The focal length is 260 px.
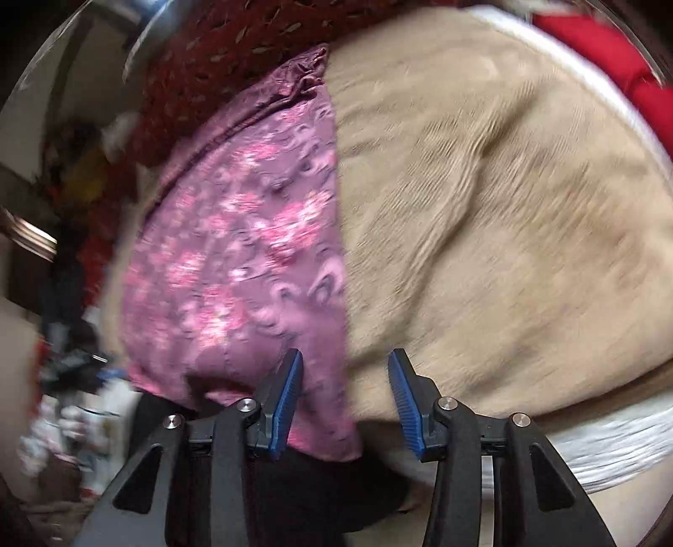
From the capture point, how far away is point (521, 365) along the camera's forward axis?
79 mm

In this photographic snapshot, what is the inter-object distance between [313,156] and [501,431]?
20.2cm

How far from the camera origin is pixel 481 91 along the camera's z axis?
0.373 feet

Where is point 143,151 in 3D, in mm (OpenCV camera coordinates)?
(-643, -445, 579)

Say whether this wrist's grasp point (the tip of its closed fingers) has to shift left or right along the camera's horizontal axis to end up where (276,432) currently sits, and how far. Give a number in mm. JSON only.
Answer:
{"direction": "left", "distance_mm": 20}

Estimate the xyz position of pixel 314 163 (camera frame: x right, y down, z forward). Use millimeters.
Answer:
(-18, -92, 178)

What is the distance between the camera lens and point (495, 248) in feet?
0.321

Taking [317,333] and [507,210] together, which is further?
[317,333]

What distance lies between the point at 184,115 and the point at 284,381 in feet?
2.471

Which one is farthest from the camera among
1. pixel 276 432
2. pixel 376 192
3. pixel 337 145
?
pixel 337 145

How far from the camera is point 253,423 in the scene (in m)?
0.070

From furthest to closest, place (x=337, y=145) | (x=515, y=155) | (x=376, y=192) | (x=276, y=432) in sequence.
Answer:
1. (x=337, y=145)
2. (x=376, y=192)
3. (x=515, y=155)
4. (x=276, y=432)

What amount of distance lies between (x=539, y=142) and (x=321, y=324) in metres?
0.154

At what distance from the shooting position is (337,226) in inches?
5.75

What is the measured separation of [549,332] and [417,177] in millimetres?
99

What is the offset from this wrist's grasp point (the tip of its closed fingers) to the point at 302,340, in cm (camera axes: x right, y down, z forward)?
(-2.0, -0.9, 0.3)

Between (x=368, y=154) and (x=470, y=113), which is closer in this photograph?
(x=470, y=113)

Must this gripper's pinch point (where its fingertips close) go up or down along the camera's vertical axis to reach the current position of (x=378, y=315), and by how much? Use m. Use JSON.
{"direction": "up", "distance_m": 0.024}

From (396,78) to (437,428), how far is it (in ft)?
0.801

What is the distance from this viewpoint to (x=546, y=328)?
7.7 cm

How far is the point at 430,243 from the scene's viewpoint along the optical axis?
0.112 meters

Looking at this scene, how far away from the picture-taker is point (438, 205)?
11.4 cm

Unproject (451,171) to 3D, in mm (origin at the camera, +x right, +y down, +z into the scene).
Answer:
(57, -59, 114)

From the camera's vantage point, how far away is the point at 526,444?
48 mm

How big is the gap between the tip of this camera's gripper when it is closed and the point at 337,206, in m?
0.088

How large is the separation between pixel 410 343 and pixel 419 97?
0.544 ft
